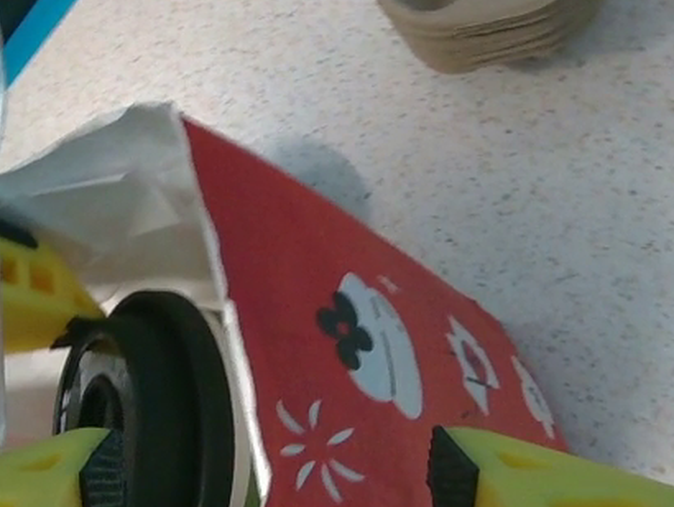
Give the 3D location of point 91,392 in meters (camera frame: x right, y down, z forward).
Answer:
(-0.074, 0.042, 0.190)

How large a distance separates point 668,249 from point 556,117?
91mm

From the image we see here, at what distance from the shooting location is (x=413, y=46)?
0.348 m

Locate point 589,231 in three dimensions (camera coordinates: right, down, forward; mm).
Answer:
(130, -12, 350)

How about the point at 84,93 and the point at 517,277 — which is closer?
the point at 517,277

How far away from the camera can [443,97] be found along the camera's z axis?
1.321 ft

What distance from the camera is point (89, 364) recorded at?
0.193 metres

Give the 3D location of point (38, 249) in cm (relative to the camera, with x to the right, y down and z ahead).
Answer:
(-9.3, -0.1, 19.2)

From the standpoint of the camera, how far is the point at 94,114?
556 mm

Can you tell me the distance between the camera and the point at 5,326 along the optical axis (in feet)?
0.596

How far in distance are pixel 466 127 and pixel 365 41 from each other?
0.330ft

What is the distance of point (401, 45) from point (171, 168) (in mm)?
279

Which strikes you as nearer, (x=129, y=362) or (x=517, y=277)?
(x=129, y=362)

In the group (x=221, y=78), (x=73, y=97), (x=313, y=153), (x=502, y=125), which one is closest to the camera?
(x=502, y=125)

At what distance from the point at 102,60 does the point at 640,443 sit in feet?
1.673

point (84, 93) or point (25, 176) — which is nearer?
point (25, 176)

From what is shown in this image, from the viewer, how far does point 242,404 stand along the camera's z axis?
0.171 metres

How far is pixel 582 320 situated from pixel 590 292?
15mm

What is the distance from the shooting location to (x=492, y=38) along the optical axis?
31.9 centimetres

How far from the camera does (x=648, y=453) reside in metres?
0.319

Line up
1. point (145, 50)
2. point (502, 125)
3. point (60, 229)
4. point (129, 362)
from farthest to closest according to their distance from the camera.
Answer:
1. point (145, 50)
2. point (502, 125)
3. point (60, 229)
4. point (129, 362)

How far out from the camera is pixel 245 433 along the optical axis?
0.168 metres

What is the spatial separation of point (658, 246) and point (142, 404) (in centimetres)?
27.3
